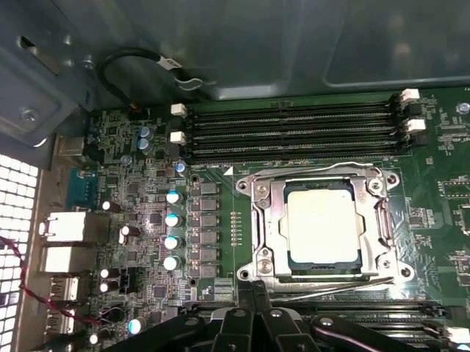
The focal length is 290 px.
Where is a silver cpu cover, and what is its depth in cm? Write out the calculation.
Location: (322, 234)
Opposite edges: (315, 168), (326, 287)
Size in pixels = √((326 - 315)² + (287 - 168)²) = 120 px
Actual size ≈ 7.3 cm
Distance from the camera = focal length · actual size / size in pixels = 290 · 7.3 / 120 = 17.6 cm
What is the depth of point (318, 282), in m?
0.170
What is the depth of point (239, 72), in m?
0.184
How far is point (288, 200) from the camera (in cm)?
17.8
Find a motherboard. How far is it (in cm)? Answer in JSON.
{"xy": [222, 193], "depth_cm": 19.1}
